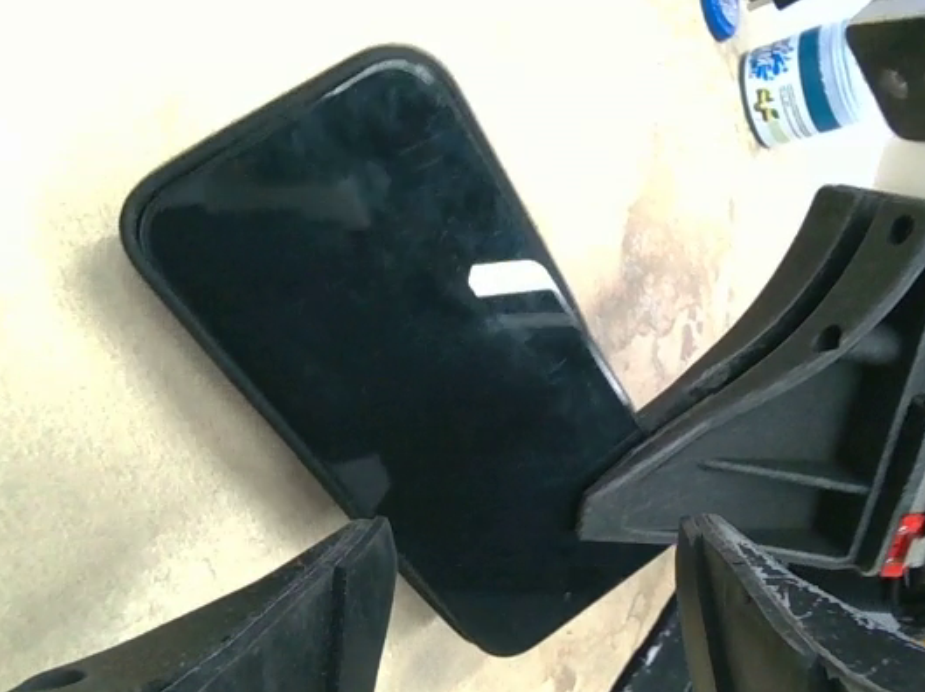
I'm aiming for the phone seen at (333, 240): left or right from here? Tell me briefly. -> Left.
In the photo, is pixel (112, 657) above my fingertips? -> No.
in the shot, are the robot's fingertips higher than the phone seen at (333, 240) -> No.
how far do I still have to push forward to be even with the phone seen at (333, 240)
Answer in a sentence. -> It's 1.9 inches.
